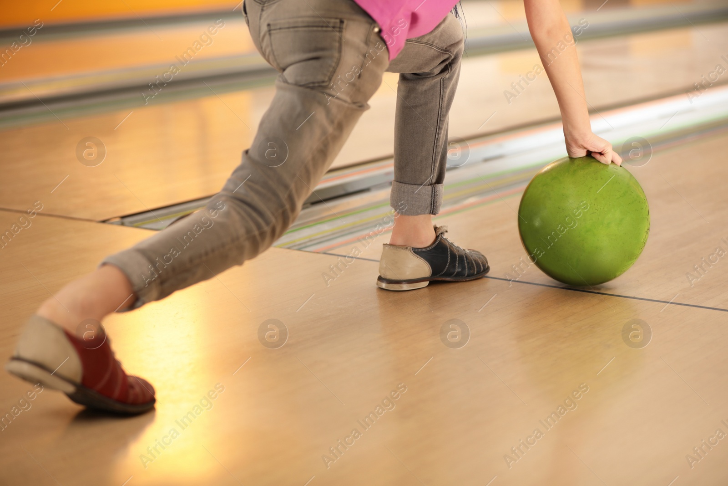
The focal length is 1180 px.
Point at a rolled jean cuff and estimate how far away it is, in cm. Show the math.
Location: (137, 275)
Edge pixels: (119, 251), (154, 300)
Size in pixels = sqrt((154 - 119)^2 + (300 - 251)^2) = 60 px
Actual size ≈ 8.1 cm
Distance = focal length * actual size / size in pixels = 1180 * 8.1 / 60 = 159.3 cm
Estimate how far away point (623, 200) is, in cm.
204.0
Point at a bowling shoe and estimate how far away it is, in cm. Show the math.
Location: (78, 368)
Edge pixels: (20, 340), (154, 404)
Size in pixels = sqrt((154 - 20)^2 + (404 - 340)^2) = 148 px
Actual size ≈ 19.9 cm
Distance = focal length * actual size / size in pixels = 1180 * 19.9 / 148 = 158.7 cm
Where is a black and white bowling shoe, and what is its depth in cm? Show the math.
Location: (429, 263)
Edge pixels: (379, 268), (487, 259)
Size in pixels = sqrt((487 - 379)^2 + (268 - 259)^2) = 108 px
Actual size ≈ 20.0 cm
Distance = focal length * actual size / size in pixels = 1180 * 20.0 / 108 = 218.5 cm
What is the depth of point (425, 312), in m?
2.060
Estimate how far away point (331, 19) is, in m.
1.697
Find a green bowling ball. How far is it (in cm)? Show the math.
Location: (584, 220)
Edge pixels: (518, 207), (648, 233)
Size in pixels = sqrt((648 - 518)^2 + (233 - 207)^2) = 133 px
Actual size ≈ 23.0 cm
Distance = focal length * actual size / size in pixels = 1180 * 23.0 / 133 = 204.1 cm
